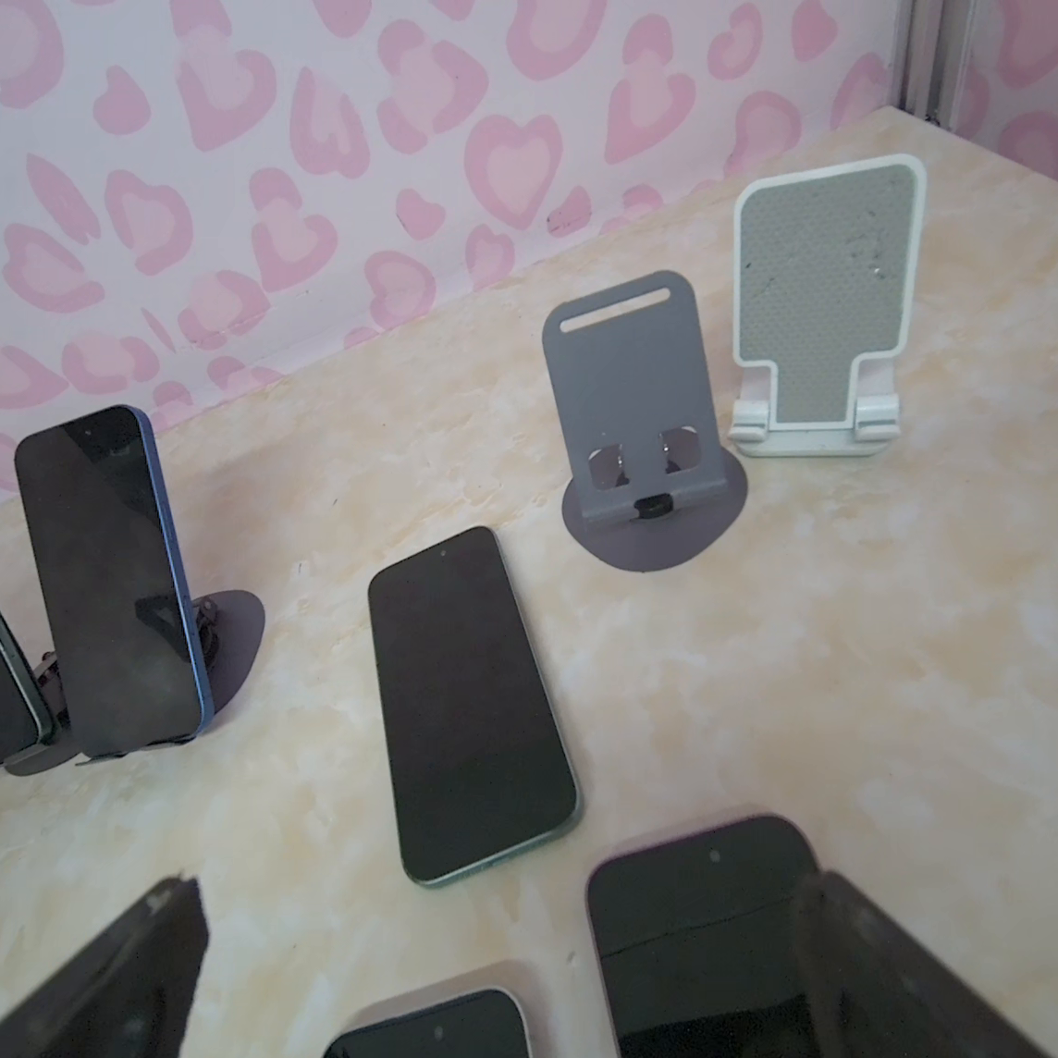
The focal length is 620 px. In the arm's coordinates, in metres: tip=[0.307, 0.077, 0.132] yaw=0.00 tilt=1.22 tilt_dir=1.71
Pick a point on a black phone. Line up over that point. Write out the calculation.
Black phone: at (477, 756)
Going straight down, the gripper lands at: (631, 1021)
Error right in the image ≈ -0.047 m
Error up in the image ≈ 0.082 m
Image right, in the arm's axes = (cos(yaw), sin(yaw)) = (cos(0.00), sin(0.00)) = (1.000, 0.000)
Image up, in the arm's axes = (-sin(yaw), cos(yaw)) = (0.000, 1.000)
Move = error right × image right + error up × image up = -0.047 × (1.000, 0.000) + 0.082 × (0.000, 1.000) = (-0.047, 0.082) m
New position = tip + move = (0.307, 0.077) + (-0.047, 0.082) = (0.260, 0.159) m
Length of the move = √((-0.047)² + 0.082²) = 0.095 m
Lined up before the move (within 0.02 m)? 0.095 ≥ 0.02, so no
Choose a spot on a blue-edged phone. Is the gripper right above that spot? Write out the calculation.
Blue-edged phone: at (89, 464)
Going straight down, the gripper lands at: (631, 1021)
Error right in the image ≈ -0.202 m
Error up in the image ≈ 0.197 m
Image right, in the arm's axes = (cos(yaw), sin(yaw)) = (cos(0.00), sin(0.00)) = (1.000, 0.000)
Image up, in the arm's axes = (-sin(yaw), cos(yaw)) = (0.000, 1.000)
Move = error right × image right + error up × image up = -0.202 × (1.000, 0.000) + 0.197 × (0.000, 1.000) = (-0.202, 0.197) m
New position = tip + move = (0.307, 0.077) + (-0.202, 0.197) = (0.105, 0.274) m
Length of the move = √((-0.202)² + 0.197²) = 0.282 m
Lined up (within 0.02 m)? 0.282 ≥ 0.02, so no
